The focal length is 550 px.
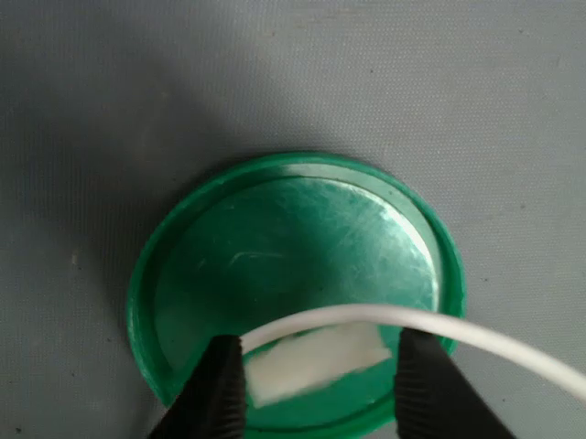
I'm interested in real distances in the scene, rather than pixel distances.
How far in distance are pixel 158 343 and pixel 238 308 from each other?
0.024m

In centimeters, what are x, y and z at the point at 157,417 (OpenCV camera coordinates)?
(-3.9, 5.7, 16.2)

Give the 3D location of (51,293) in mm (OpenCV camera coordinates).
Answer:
(-63, 19, 145)

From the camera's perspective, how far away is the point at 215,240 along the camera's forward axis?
0.141 metres

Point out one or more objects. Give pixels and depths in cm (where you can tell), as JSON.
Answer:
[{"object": "white cable", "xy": [494, 343]}, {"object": "green lid", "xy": [293, 248], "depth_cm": 14.3}, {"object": "white terminal", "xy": [311, 363], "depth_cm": 15.0}]

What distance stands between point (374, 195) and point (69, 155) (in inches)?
2.93

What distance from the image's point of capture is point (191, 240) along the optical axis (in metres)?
0.140

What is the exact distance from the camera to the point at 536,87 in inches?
5.31

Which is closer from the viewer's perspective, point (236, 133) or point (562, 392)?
point (236, 133)

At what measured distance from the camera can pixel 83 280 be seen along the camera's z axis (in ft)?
0.474

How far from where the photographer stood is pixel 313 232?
0.465 ft

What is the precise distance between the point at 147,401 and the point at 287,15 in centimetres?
11.1

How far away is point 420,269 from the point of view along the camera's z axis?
0.482 feet

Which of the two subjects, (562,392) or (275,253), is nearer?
(275,253)

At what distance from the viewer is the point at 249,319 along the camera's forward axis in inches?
5.87

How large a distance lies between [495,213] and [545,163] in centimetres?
1.7

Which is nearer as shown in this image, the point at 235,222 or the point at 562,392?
the point at 235,222

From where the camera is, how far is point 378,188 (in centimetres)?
13.8
